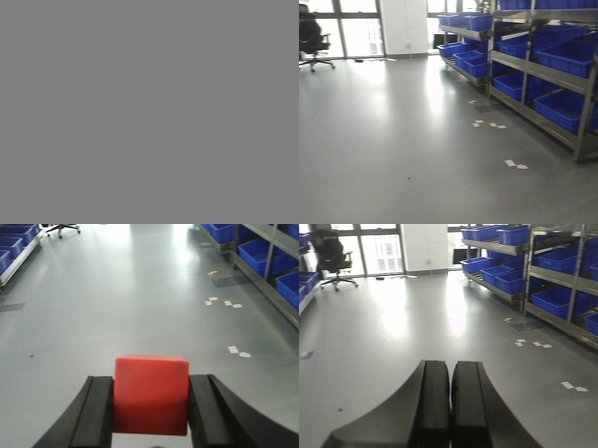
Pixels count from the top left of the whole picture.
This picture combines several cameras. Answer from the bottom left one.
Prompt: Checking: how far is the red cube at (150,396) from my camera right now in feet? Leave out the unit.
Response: 0.4

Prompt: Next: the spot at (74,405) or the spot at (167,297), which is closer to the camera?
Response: spot at (74,405)

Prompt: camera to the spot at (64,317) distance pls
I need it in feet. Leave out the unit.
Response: 6.7

